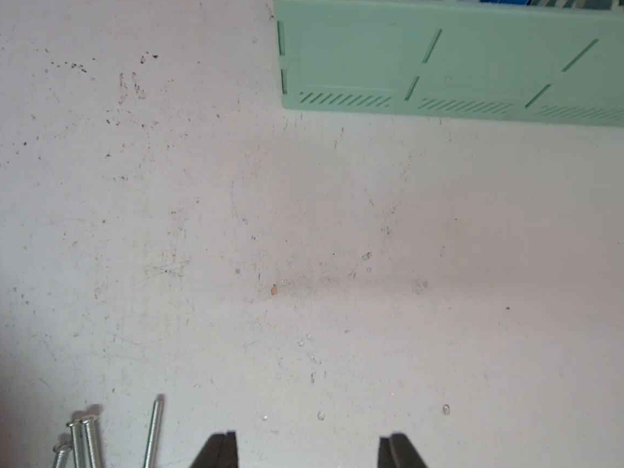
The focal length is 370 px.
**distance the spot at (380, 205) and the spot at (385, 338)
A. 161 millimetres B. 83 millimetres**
B

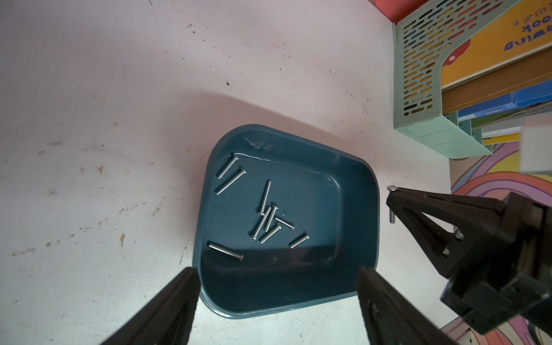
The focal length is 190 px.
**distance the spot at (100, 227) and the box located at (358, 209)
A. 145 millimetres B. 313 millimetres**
B

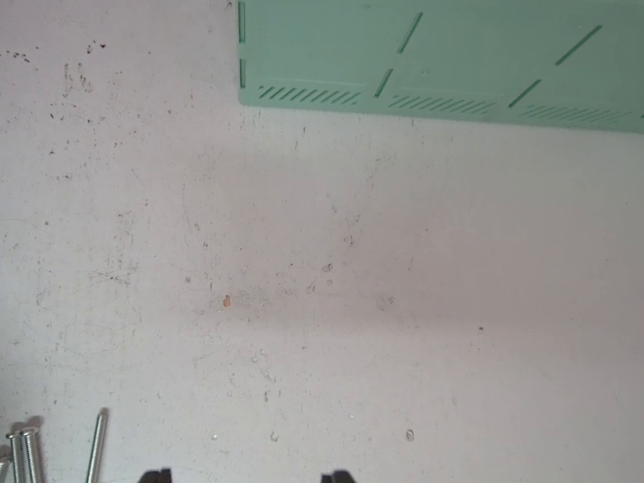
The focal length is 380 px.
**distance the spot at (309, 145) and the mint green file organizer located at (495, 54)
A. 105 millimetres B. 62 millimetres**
A

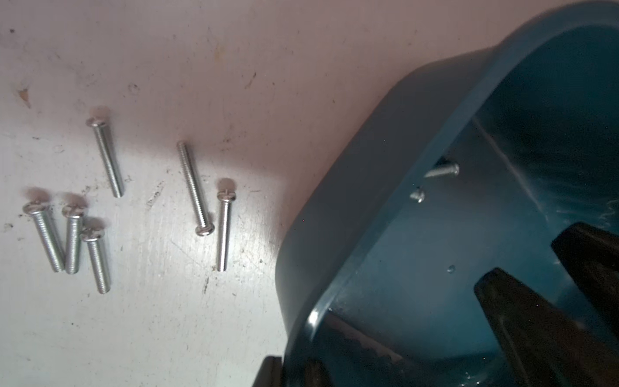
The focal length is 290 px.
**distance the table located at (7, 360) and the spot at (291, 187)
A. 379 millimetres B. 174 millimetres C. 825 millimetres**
B

